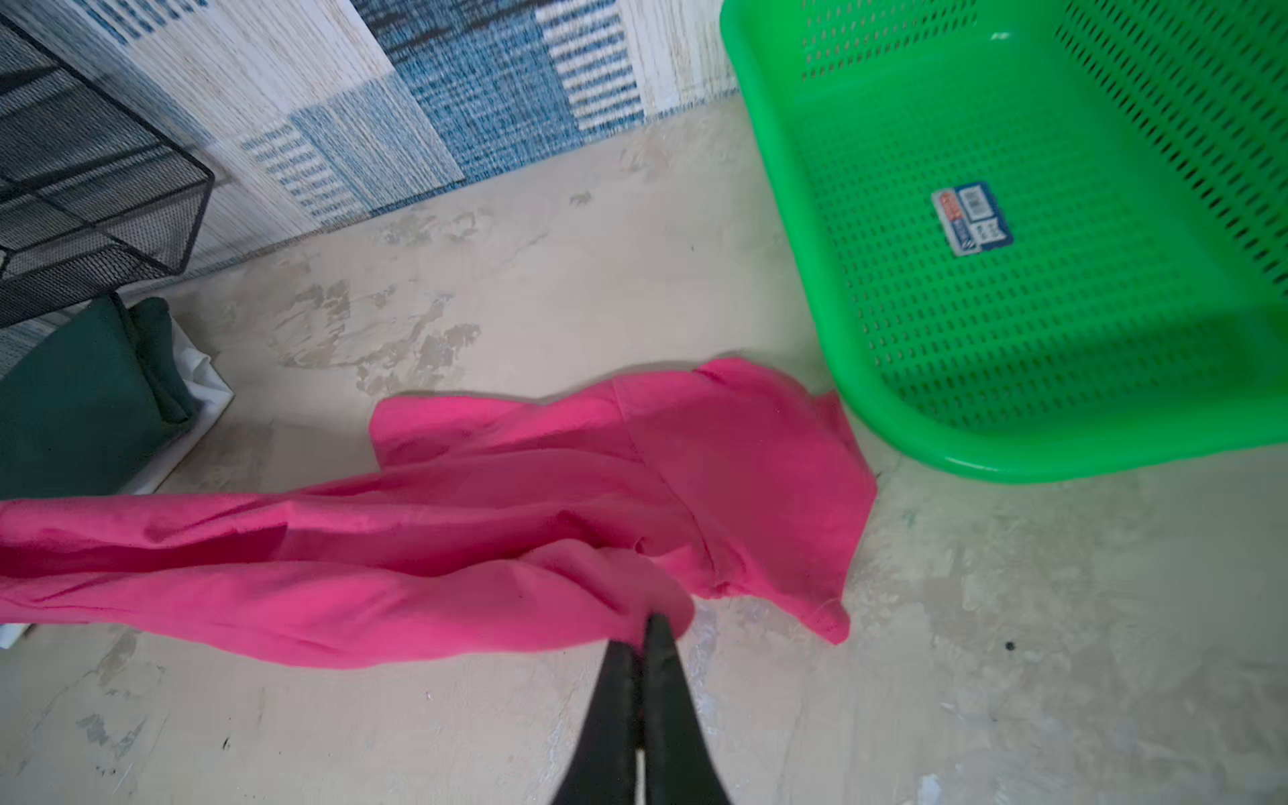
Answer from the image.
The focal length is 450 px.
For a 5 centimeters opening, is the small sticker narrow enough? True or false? True.
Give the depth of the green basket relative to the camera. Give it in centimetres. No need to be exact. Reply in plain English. Looks like 26 centimeters.
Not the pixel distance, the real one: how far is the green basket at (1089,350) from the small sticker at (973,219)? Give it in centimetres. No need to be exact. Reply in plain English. Best guess: 10 centimeters.
